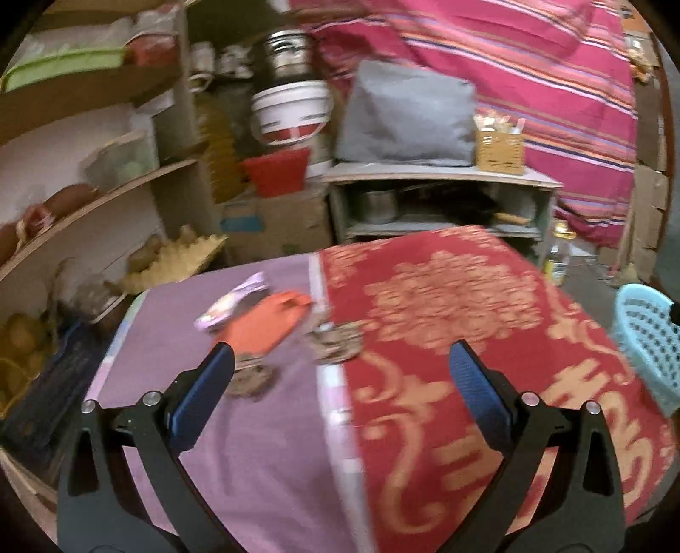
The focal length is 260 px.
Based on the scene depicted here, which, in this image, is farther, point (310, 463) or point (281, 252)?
point (281, 252)

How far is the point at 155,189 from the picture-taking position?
2.315ft

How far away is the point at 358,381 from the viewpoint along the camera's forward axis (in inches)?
9.27

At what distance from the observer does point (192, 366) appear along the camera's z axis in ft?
0.870

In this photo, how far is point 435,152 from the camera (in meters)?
0.729

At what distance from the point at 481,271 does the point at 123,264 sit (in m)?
0.920

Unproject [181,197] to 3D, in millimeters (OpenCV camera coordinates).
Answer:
(-507, -235, 705)

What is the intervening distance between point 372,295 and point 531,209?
73.4cm

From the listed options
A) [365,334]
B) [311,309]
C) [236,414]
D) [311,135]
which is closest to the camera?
[236,414]

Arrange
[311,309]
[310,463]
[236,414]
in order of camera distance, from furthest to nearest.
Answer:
[311,309], [236,414], [310,463]

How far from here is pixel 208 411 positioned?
77 millimetres

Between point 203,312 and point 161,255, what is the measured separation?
1.701 ft

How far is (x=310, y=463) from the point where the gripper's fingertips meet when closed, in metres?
0.127

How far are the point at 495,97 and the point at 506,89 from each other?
0.073m

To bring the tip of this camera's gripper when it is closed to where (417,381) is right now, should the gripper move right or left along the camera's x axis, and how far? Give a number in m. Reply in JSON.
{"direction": "right", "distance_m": 0.073}

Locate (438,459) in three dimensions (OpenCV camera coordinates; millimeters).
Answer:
(77, 146, 155)

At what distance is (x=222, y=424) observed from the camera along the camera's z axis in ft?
0.659

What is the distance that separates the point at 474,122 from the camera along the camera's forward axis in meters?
0.649

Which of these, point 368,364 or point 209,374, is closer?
point 209,374

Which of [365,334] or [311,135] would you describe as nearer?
[365,334]

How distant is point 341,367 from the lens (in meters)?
0.253

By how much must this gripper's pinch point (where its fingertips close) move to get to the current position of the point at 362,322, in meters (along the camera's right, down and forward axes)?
(0.027, 0.025, 0.174)

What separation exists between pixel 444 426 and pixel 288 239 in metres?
0.645

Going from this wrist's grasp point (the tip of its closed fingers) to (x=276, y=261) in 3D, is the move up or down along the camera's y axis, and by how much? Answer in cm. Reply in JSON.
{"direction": "up", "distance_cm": 5.0}

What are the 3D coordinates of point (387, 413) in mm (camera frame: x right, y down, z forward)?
(41, 123, 200)

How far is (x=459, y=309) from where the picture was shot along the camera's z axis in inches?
11.71

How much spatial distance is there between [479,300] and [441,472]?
0.727ft
